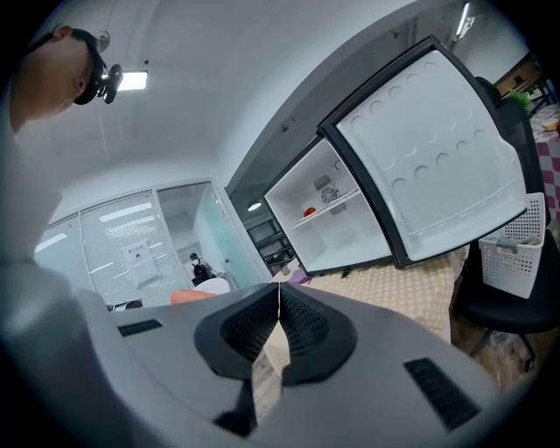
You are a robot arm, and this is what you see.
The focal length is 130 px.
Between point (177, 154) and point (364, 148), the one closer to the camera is point (364, 148).
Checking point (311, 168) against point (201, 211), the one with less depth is point (311, 168).
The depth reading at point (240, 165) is 5.4 ft.
